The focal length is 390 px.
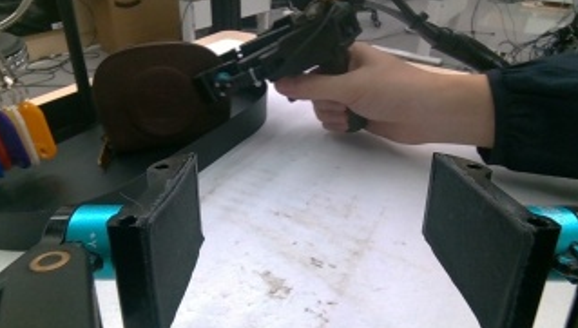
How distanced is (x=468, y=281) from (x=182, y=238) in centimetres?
6.6

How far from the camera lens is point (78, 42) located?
1.096 feet

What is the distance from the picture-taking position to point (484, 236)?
0.082 meters

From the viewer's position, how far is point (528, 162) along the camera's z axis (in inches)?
12.12

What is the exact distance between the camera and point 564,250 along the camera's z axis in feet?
0.257

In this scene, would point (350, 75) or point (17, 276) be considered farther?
point (350, 75)

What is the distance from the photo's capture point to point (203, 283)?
0.219 metres

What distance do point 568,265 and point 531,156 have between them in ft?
0.871

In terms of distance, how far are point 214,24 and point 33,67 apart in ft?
4.798

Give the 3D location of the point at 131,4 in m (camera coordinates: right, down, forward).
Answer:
(-0.925, -0.933, 2.287)

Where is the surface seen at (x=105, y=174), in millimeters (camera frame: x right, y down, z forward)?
(-144, 9, 304)

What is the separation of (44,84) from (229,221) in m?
2.185

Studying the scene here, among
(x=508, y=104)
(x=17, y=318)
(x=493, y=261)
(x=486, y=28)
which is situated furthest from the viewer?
(x=486, y=28)

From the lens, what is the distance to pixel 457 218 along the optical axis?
94 mm

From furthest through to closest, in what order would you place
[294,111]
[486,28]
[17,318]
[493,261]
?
[486,28] > [294,111] > [493,261] > [17,318]

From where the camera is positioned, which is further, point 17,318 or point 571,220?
point 571,220

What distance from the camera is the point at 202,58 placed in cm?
31.2

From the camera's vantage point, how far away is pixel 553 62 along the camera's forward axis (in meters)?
0.304

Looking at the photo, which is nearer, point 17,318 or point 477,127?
point 17,318

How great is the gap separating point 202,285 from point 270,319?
0.147 feet

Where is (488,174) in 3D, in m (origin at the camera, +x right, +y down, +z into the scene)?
(0.048, 0.003, 0.095)

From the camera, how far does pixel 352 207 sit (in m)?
0.286

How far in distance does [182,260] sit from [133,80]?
248 millimetres
